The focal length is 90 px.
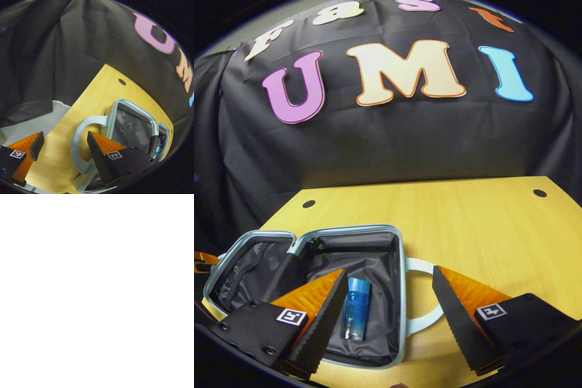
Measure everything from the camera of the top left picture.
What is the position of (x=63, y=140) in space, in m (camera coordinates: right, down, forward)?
(-0.064, 0.105, 0.152)

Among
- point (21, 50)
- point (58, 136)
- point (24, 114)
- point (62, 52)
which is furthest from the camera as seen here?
point (24, 114)

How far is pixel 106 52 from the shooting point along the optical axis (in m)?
0.47

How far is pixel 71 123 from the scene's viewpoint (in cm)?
18.6

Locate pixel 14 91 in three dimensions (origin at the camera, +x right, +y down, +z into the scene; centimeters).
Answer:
(-51.7, -4.7, 36.0)

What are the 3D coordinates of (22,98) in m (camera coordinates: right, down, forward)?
(-0.539, 0.007, 0.460)

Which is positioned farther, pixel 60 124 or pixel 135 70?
pixel 135 70

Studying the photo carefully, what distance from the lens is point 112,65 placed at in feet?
1.74

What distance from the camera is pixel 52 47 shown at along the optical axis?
1.335 ft

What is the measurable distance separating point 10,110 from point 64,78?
21.51 inches

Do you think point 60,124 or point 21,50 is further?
point 21,50

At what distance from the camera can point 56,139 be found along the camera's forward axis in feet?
0.47

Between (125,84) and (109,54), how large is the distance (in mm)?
222

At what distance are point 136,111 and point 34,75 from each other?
608 mm

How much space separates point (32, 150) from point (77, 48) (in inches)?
23.07

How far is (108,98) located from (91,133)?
199 millimetres

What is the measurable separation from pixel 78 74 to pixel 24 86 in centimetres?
40.7

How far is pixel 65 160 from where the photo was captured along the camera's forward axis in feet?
0.41

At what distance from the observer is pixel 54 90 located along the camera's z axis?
78.2 cm

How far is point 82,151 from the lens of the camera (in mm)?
151

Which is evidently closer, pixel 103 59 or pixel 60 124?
pixel 60 124

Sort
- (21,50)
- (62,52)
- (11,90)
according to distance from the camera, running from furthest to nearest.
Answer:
(62,52) > (11,90) > (21,50)

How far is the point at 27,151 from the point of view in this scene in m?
0.05
